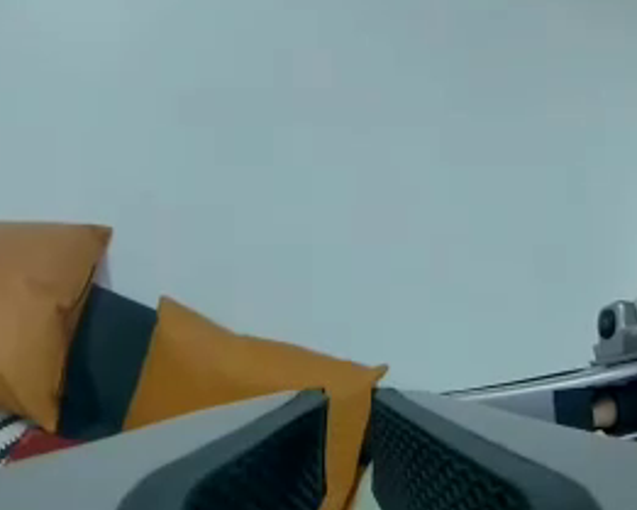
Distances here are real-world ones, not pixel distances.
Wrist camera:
As the crow flies, pixel column 125, row 247 to pixel column 247, row 79 is 566 mm.
Along the camera's viewing axis, pixel column 125, row 247 is 964 mm out.
From pixel column 225, row 40 to pixel column 516, row 172 it is 888 mm.
The distance of pixel column 338, row 252 from pixel column 259, row 167 is about 300 mm.
Along the camera's viewing axis, pixel column 516, row 172 is 906 mm out.
Pixel column 259, row 167 appears at a camera distance of 931 mm.
